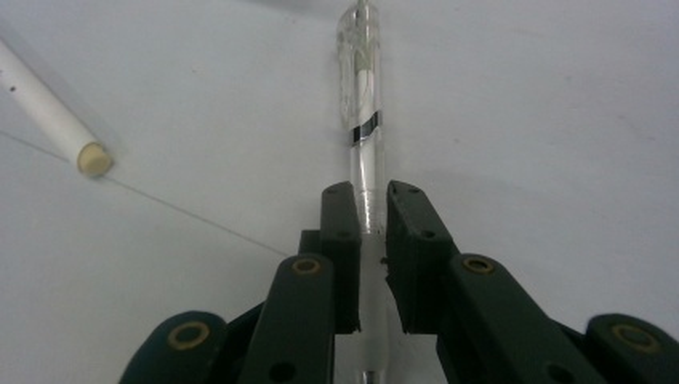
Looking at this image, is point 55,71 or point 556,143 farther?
point 55,71

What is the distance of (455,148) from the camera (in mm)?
124

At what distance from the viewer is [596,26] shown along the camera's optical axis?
128 mm

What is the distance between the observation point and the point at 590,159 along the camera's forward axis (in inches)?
4.66

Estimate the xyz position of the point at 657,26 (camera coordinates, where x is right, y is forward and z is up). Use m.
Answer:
(0.115, 0.125, 0.060)

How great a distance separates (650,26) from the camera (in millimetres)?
125

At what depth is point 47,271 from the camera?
0.133 m

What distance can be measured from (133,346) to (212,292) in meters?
0.034

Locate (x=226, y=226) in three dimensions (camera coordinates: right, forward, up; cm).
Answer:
(-4.1, 12.8, -1.3)

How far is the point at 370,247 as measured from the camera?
0.093 metres

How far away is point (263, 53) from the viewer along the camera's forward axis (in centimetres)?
14.1

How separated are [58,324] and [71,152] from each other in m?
0.064

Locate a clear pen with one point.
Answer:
[364,120]

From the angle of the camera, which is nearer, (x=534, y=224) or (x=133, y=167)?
(x=534, y=224)

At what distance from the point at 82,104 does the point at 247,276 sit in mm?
104

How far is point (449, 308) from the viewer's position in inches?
2.78

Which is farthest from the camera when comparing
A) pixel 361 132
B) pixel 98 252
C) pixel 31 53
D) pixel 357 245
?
pixel 31 53

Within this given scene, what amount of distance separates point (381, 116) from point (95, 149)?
10.7cm
